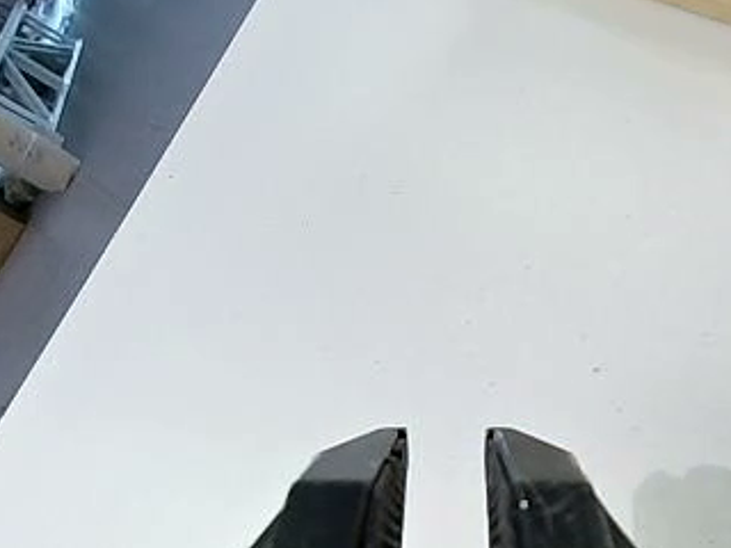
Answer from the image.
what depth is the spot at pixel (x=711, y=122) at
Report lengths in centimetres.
Depth: 14.0 cm.
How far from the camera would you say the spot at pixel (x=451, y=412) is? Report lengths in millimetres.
That's 150 mm.
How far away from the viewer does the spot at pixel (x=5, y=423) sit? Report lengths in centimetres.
About 39.9 cm from the camera.
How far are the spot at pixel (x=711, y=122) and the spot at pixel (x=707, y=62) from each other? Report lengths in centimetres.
1.7 cm
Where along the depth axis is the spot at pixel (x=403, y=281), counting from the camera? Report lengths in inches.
7.5 in from the camera.
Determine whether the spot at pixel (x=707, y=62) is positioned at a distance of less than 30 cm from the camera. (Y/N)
Y
